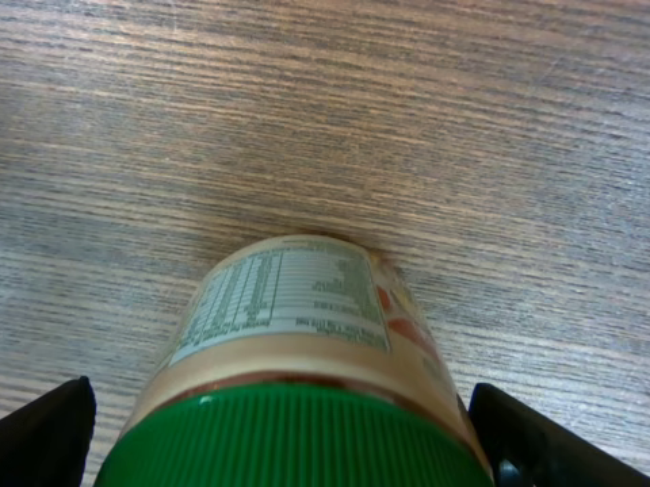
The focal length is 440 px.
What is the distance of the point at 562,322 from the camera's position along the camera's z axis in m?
0.13

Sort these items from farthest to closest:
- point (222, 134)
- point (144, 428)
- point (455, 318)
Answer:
point (455, 318) → point (222, 134) → point (144, 428)

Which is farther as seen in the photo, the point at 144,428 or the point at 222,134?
the point at 222,134

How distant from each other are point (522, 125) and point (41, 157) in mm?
121

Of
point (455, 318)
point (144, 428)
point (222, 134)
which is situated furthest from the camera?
point (455, 318)

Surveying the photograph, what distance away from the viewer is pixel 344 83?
103 millimetres

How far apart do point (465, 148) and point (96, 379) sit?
0.424 feet

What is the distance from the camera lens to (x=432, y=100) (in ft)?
0.34

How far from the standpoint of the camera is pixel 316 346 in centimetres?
6.7

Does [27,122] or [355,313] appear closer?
[355,313]

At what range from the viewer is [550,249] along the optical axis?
0.394 ft

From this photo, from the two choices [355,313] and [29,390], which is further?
[29,390]

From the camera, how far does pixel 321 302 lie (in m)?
0.08

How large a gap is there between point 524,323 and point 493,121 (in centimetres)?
5.8

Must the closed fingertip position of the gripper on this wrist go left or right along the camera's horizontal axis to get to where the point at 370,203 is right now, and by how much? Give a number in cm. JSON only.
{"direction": "right", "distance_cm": 2.1}

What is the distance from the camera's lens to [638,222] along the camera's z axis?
0.12 m

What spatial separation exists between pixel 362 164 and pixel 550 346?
0.252ft

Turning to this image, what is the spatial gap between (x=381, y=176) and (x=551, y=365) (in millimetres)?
77

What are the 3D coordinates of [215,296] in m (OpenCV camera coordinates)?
(-0.023, 0.011, 0.089)

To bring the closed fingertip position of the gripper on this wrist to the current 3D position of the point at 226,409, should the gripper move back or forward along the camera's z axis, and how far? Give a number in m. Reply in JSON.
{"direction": "back", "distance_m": 0.035}

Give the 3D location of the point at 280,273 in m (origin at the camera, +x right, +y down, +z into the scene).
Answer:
(-0.009, 0.006, 0.090)

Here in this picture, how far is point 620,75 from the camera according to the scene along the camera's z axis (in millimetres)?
104

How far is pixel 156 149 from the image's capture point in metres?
0.11

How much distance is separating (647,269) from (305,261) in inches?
3.64

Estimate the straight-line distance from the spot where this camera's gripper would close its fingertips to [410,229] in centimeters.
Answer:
5.5

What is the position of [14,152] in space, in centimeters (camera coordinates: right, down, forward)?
(-8.2, -2.4, 10.7)

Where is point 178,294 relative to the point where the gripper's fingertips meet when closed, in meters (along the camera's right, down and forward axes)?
(-0.033, -0.020, 0.029)
